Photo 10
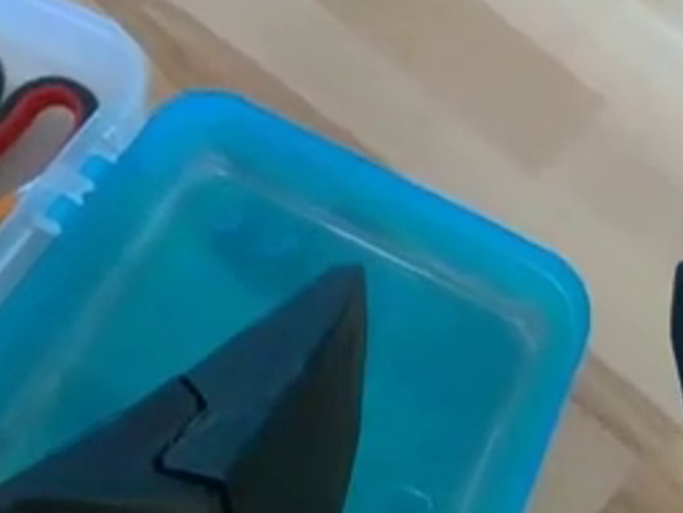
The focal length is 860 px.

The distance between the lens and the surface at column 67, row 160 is 0.229 m.
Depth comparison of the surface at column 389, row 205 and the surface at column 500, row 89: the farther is the surface at column 500, row 89.
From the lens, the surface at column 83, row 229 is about 0.237 m away.
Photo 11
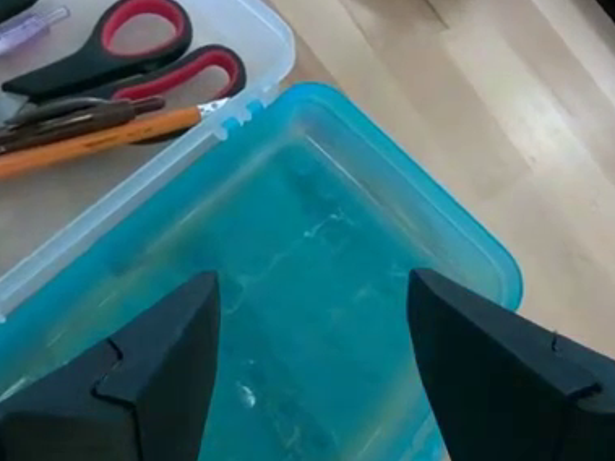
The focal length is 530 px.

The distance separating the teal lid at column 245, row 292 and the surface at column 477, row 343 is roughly 0.148 m.
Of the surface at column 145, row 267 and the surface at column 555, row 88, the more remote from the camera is the surface at column 555, row 88.
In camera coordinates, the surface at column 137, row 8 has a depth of 0.234 m.
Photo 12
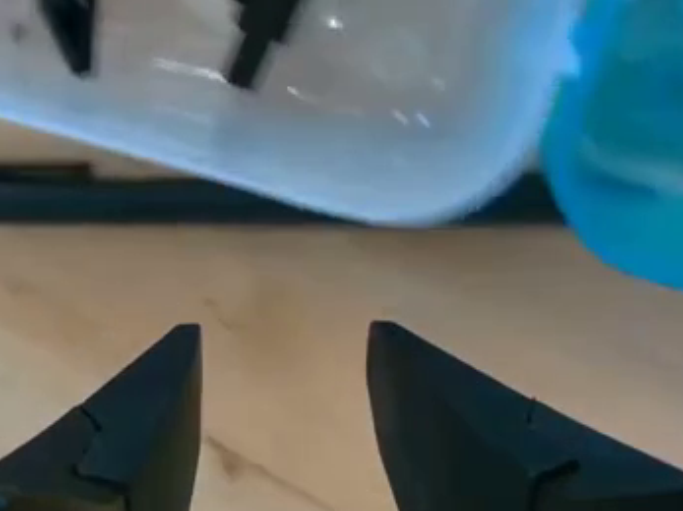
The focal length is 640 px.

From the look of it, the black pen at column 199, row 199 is 0.123 m from the camera.
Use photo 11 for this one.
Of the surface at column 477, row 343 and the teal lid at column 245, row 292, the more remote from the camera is the teal lid at column 245, row 292.
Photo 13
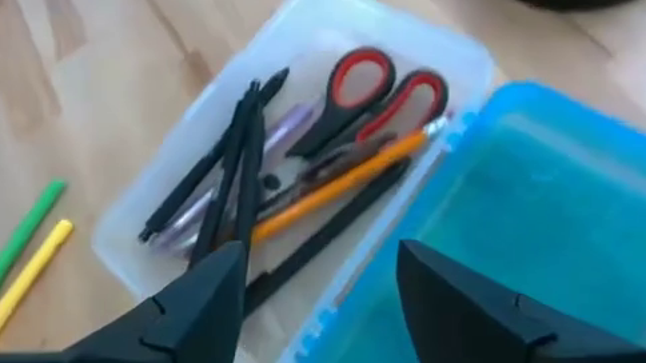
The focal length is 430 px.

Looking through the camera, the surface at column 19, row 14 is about 0.338 m away.
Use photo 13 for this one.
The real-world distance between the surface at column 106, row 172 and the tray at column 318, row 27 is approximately 0.170 m.
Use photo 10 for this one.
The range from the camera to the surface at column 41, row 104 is 0.262 m.
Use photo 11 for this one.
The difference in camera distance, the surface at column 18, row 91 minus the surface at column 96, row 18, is -0.033 m.
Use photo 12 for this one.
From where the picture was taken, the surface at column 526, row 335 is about 0.133 m away.
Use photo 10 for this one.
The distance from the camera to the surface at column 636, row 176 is 0.276 m.
